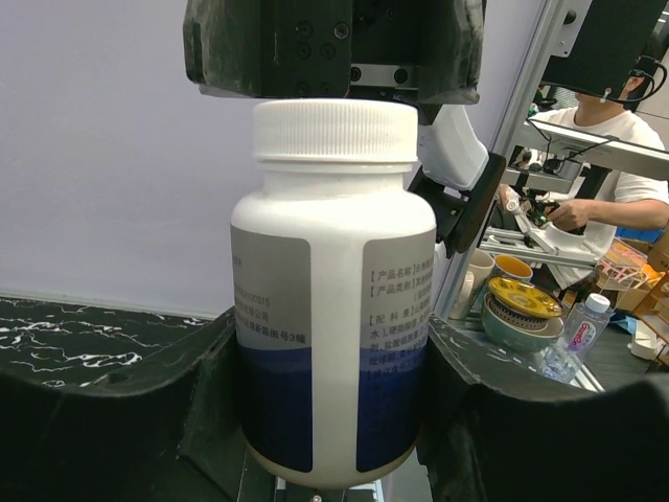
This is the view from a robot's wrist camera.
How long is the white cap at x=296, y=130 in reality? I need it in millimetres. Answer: Best guess, 35 millimetres.
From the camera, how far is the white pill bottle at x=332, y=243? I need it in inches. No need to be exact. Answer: The camera is 3 inches from the white pill bottle at x=332, y=243.
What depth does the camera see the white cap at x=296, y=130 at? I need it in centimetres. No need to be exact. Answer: 8 centimetres, roughly.
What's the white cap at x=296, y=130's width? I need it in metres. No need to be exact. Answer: My estimate is 0.01 metres.
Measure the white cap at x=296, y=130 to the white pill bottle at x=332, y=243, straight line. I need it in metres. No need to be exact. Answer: It comes to 0.02 metres.
